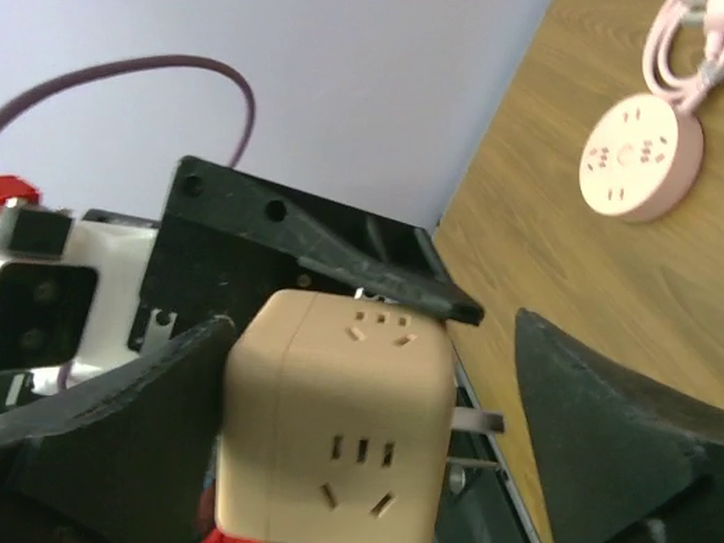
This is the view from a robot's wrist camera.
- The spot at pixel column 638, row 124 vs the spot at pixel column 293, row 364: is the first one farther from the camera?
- Yes.
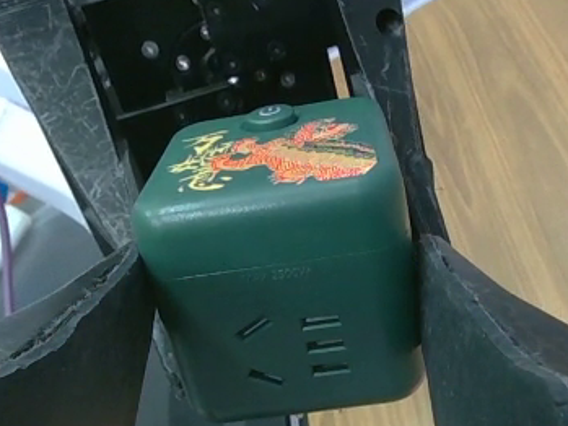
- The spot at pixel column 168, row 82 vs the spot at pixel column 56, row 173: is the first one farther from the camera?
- No.
